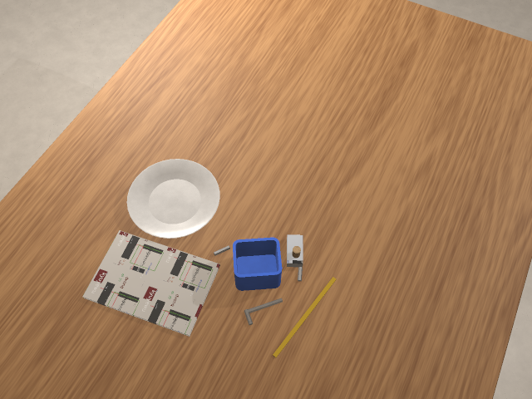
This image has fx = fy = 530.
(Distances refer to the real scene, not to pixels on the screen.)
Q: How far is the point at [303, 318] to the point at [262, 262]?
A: 15.2 centimetres
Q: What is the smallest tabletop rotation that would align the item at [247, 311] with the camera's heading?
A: 69°
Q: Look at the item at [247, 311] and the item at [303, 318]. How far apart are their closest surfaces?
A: 5.0 centimetres
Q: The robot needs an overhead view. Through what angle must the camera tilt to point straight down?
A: 31°
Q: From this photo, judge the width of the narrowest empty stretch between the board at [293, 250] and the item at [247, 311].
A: 7.3 centimetres
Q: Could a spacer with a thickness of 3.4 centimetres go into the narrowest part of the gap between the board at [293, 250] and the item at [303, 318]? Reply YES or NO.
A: YES
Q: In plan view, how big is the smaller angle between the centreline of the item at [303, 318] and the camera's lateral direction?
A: 52°
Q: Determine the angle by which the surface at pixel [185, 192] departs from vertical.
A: 90°
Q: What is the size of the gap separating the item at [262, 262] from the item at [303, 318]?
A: 7.8 centimetres
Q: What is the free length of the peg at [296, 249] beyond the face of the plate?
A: 2.5 centimetres
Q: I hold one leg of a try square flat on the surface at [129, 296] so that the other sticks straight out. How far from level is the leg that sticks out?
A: 90°
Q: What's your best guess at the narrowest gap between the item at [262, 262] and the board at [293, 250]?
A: 1.6 centimetres
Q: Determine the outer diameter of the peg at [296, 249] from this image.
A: 1.7 centimetres
